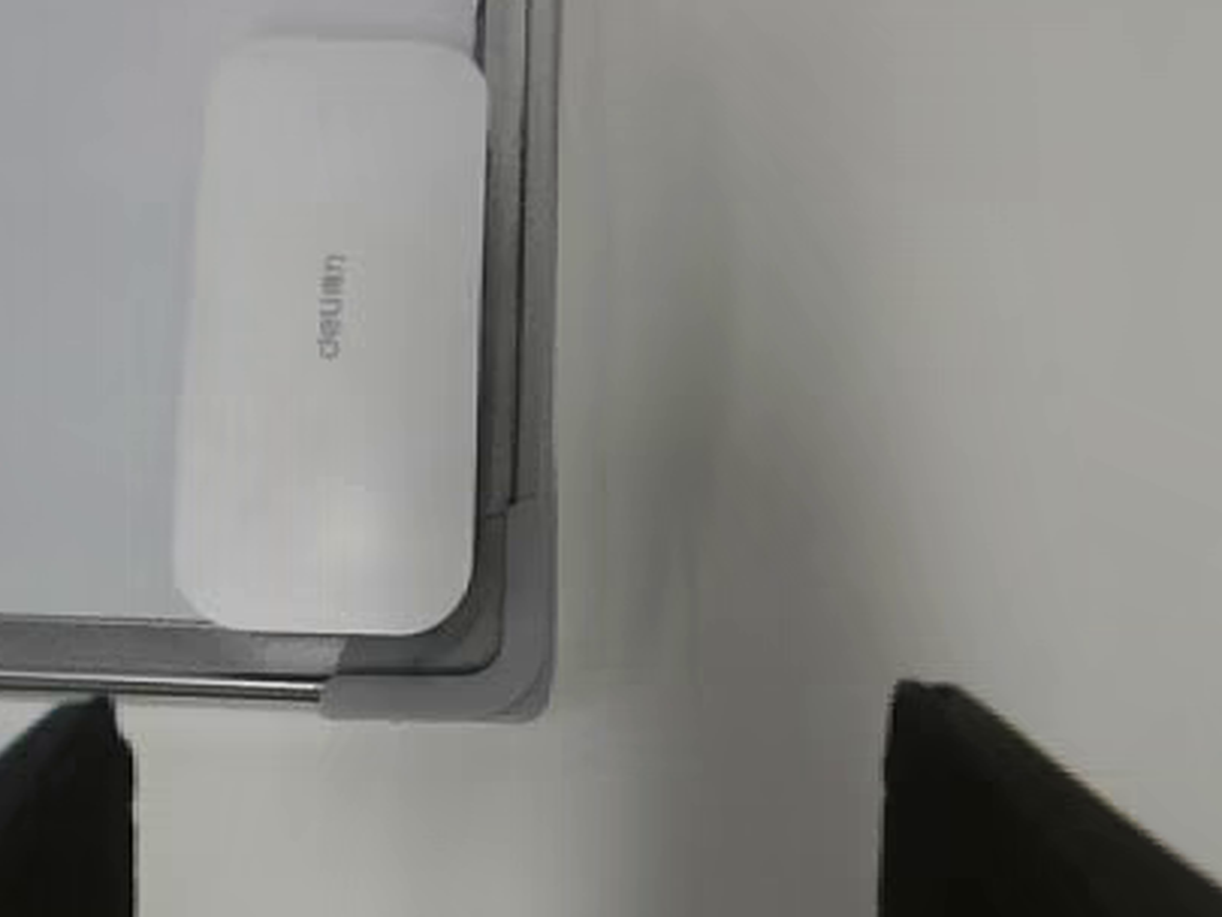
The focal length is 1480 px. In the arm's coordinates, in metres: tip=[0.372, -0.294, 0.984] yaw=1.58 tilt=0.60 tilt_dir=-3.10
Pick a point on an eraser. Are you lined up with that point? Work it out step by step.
Eraser: pixel (327, 336)
Where the gripper would land if lowered vertically: (505, 759)
Offset right in the image ≈ -0.036 m
Offset up in the image ≈ 0.086 m
Image right, in the arm's axes = (cos(yaw), sin(yaw)) = (cos(1.58), sin(1.58)) = (-0.009, 1.000)
Image up, in the arm's axes = (-sin(yaw), cos(yaw)) = (-1.000, -0.009)
Move = offset right × image right + offset up × image up = -0.036 × (-0.009, 1.000) + 0.086 × (-1.000, -0.009) = (-0.086, -0.037) m
New position = tip + move = (0.372, -0.294) + (-0.086, -0.037) = (0.286, -0.331) m
Distance to move = √((-0.086)² + (-0.037)²) = 0.094 m
Lined up (within 0.02 m)? 0.094 ≥ 0.02, so no
